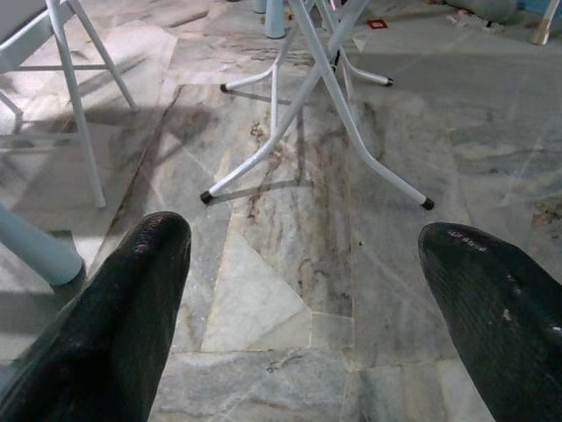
Please report the distance between the lens and point (153,183). Answer in centimeters. Format: JSON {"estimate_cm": 97.3}
Okay, point (87,294) versus point (27,315): which one's closer to the camera? Format: JSON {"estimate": "point (87,294)"}
how far away is point (533,125) from the camera in this shot
Answer in centimeters. Format: JSON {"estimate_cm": 111.7}
How far does point (144,84) lie from the point of view of this shot (centimeters)? Format: JSON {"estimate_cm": 124.1}
Camera distance of point (252,172) (centimeters)? Format: JSON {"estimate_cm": 99.8}
